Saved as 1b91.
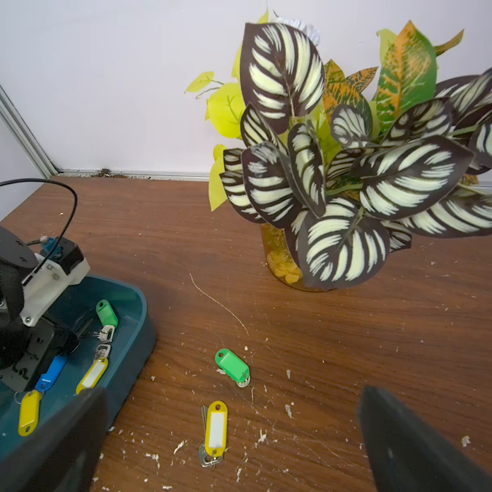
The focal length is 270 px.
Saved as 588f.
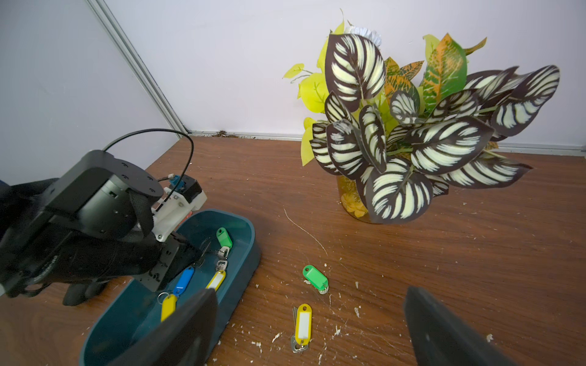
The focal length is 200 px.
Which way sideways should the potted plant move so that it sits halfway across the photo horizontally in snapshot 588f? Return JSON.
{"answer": "left"}
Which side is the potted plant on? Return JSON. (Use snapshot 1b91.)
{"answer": "right"}
